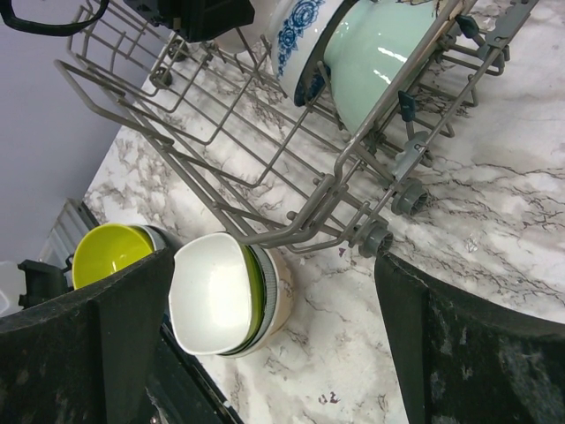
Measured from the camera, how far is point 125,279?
109mm

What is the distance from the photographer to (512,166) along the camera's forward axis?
282 mm

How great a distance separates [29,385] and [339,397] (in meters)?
0.298

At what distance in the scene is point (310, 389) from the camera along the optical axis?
33.2cm

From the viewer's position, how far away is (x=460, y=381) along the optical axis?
76 mm

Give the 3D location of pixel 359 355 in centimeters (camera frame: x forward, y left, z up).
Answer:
(31.4, -6.8, -12.8)

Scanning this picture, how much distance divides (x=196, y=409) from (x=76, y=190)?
516 mm

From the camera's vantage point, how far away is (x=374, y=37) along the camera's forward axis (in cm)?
22.7

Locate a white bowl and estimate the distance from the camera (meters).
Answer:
[213, 292], 0.350 meters

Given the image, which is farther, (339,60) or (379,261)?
(339,60)

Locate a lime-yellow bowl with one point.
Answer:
(109, 252)

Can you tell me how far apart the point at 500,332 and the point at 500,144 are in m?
0.280

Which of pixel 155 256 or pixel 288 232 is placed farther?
pixel 288 232

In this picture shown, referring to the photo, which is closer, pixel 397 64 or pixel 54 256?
pixel 397 64

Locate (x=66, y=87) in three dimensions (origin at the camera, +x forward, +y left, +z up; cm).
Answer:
(59.9, 38.3, 22.2)

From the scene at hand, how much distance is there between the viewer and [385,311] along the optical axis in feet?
0.436

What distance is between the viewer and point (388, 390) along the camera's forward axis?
0.294 metres

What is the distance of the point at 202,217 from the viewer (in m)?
0.469

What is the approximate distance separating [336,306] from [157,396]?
273mm
